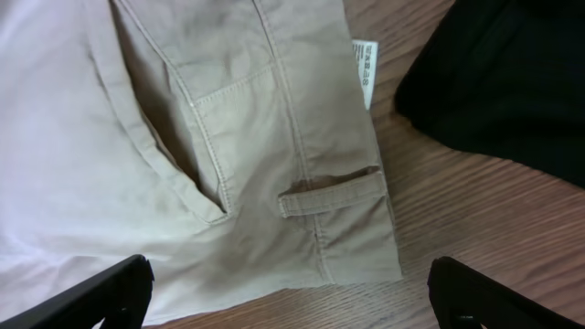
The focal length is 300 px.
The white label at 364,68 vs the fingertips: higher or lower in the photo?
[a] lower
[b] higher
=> [b]
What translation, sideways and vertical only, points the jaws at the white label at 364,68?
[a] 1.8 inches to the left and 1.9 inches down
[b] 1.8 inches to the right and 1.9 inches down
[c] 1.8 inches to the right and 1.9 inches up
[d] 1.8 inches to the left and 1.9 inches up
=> [c]
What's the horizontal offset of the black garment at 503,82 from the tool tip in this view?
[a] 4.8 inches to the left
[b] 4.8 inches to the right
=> [b]
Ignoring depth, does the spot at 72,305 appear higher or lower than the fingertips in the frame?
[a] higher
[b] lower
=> [b]
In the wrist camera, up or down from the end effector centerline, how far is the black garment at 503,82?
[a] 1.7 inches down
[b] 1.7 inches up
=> [b]
